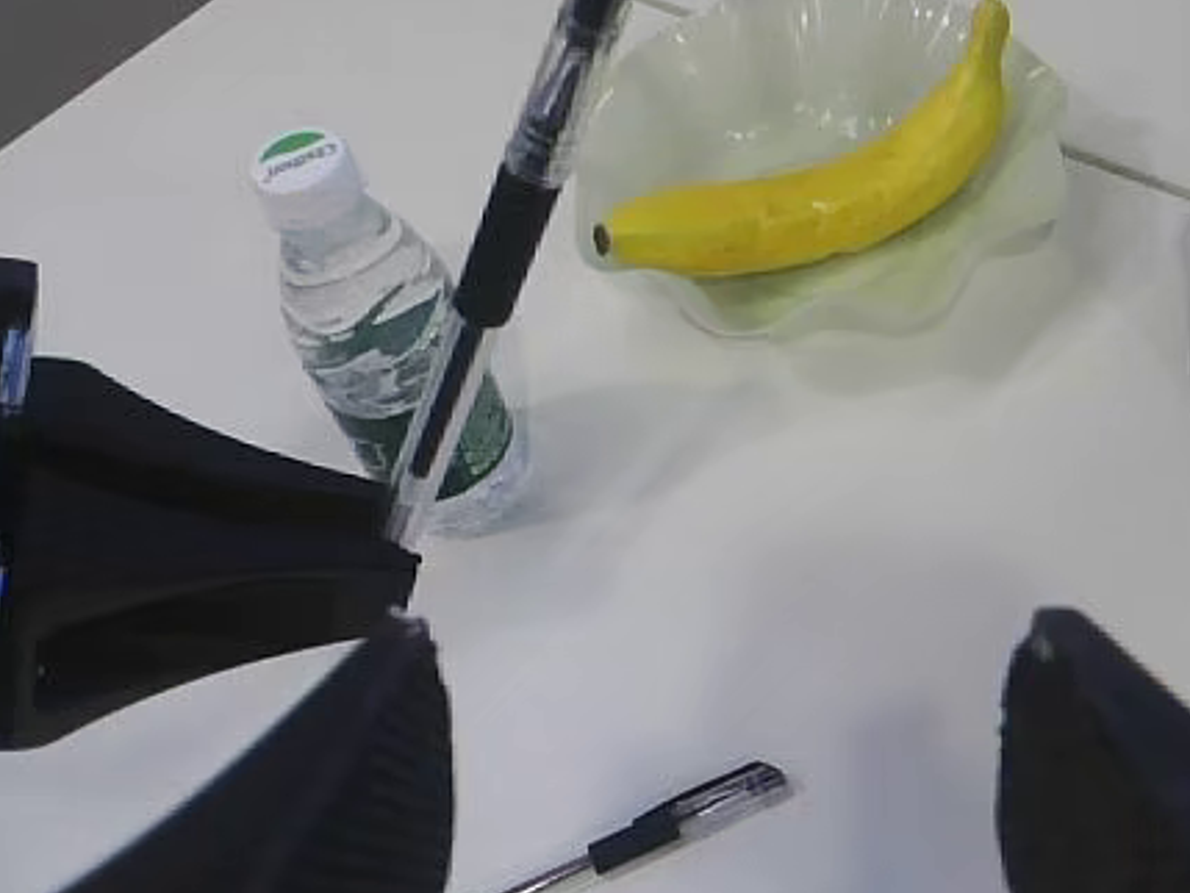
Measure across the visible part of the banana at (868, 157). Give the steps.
Actual size ≈ 16.6 cm
Endpoints: (666, 271), (1000, 84)
Size in the image = √((1000 − 666)² + (271 − 84)²) = 383 px
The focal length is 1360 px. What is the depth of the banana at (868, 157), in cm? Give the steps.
Depth = focal length × actual size ÷ size in the image = 1360 × 16.6 ÷ 383 = 58.9 cm
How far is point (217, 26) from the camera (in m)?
0.81
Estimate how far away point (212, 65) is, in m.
0.79
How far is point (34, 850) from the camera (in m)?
0.49
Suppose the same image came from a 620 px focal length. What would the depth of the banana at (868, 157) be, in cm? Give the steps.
Depth = focal length × actual size ÷ size in the image = 620 × 16.6 ÷ 383 = 26.9 cm
